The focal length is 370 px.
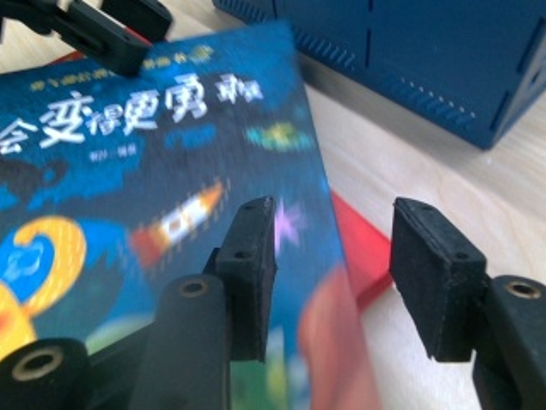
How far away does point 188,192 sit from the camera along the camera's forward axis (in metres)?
0.153

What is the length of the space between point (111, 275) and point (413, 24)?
17.5 centimetres

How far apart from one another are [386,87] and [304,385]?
0.586 feet

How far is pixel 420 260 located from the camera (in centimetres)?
8.2

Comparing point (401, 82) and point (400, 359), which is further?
point (401, 82)

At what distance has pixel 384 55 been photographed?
20.6 cm

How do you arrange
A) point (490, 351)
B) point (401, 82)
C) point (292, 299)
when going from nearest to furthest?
point (490, 351)
point (292, 299)
point (401, 82)

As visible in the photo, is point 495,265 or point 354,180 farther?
point 354,180

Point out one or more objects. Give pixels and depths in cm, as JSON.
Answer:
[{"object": "red book", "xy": [362, 248], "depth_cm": 14.3}, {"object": "blue three-slot file rack", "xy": [435, 52], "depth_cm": 18.0}, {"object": "blue picture book", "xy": [111, 171], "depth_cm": 16.7}]

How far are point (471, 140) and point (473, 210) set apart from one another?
4.5 centimetres

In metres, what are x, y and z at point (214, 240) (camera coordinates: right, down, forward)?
(-0.019, 0.011, 0.124)

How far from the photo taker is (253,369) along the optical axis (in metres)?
0.096

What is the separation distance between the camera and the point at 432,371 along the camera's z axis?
0.142 metres

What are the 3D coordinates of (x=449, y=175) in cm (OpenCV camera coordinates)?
(9.4, -1.6, 18.9)

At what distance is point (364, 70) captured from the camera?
22.6 centimetres

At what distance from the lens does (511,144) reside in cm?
19.4

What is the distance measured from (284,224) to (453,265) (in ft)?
0.242

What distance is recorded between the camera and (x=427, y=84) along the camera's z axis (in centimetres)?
19.6
